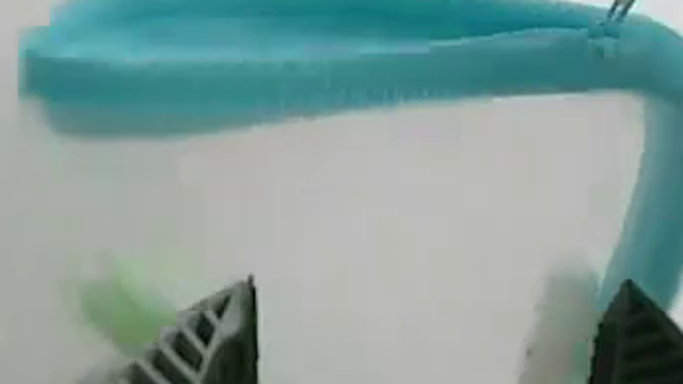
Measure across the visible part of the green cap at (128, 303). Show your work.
Real size: about 2.2 cm
Endpoints: (102, 333), (143, 287)
Size in pixels = sqrt((143 - 102)^2 + (333 - 287)^2) = 62 px
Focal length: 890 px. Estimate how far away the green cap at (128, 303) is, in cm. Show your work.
Depth = focal length * real size / size in pixels = 890 * 2.2 / 62 = 31.6 cm
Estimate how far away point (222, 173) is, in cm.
37.9
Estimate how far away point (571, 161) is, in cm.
38.1
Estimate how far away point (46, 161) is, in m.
0.38
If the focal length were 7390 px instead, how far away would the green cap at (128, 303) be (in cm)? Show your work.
Depth = focal length * real size / size in pixels = 7390 * 2.2 / 62 = 262.2 cm
